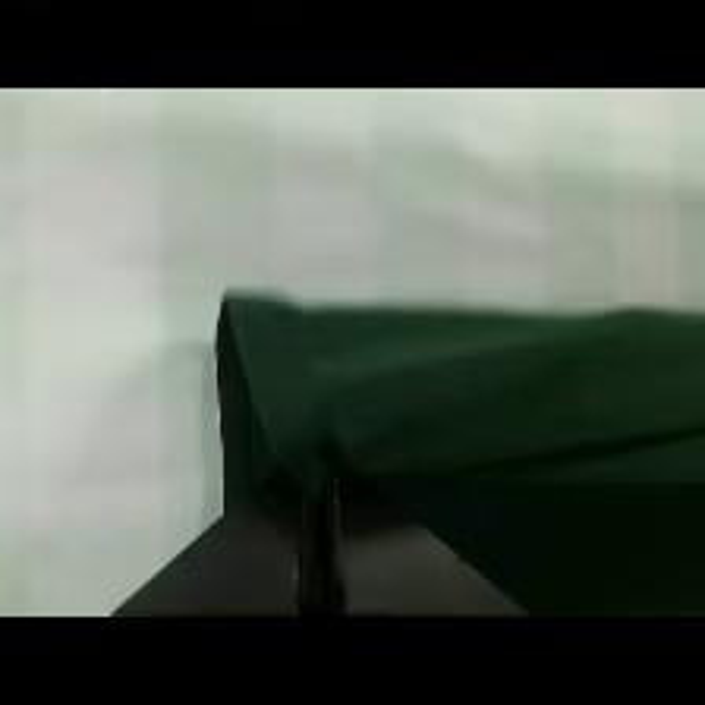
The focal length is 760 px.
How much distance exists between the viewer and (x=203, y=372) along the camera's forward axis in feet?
0.788

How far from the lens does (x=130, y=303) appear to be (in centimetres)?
23.4

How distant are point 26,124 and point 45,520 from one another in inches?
4.59

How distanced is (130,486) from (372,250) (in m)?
0.116

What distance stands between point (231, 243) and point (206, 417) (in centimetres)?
5.8

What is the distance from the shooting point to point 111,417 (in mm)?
228

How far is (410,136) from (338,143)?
2.9 cm

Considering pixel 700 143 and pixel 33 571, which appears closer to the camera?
pixel 33 571

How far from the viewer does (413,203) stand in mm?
279

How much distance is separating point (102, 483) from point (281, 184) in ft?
0.376

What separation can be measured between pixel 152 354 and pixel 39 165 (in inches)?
2.55

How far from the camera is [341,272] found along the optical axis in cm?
26.4

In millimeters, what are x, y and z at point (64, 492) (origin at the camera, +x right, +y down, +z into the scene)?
(-78, 38, 222)

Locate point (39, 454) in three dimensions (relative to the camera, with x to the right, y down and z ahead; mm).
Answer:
(-84, 26, 220)

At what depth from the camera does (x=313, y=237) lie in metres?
0.261

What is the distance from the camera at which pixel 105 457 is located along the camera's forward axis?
0.227 m

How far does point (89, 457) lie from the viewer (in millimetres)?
225

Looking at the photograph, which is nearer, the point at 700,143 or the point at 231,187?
the point at 231,187

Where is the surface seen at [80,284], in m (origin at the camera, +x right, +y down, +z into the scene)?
(-0.075, -0.024, 0.227)

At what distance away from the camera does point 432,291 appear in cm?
27.7
